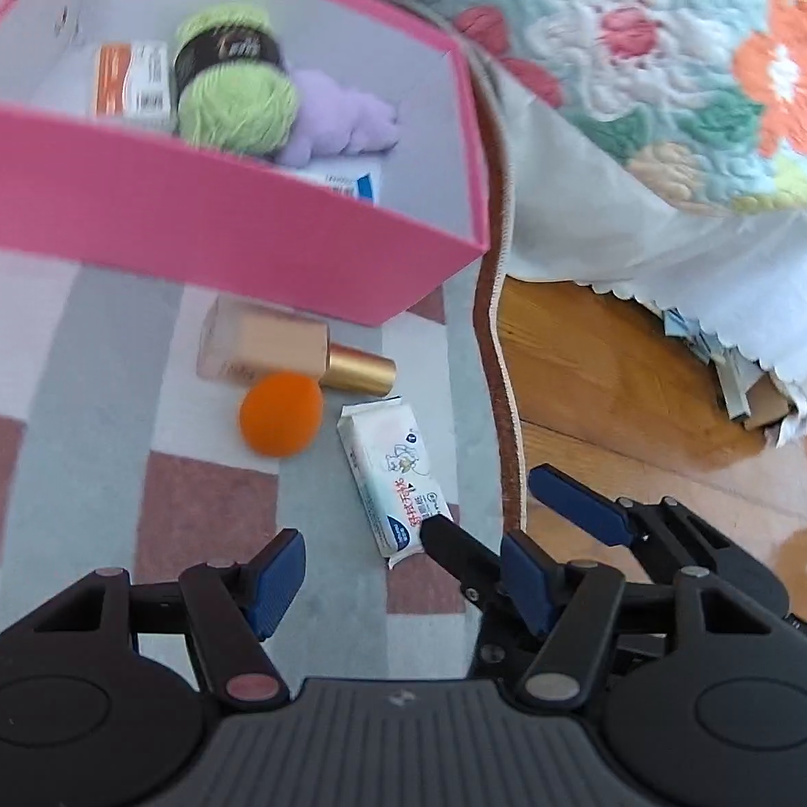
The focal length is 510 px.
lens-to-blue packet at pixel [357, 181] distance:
32.5 cm
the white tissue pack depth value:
27.2 cm
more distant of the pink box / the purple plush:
The purple plush
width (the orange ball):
4.1 cm
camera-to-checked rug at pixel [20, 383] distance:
19.4 cm
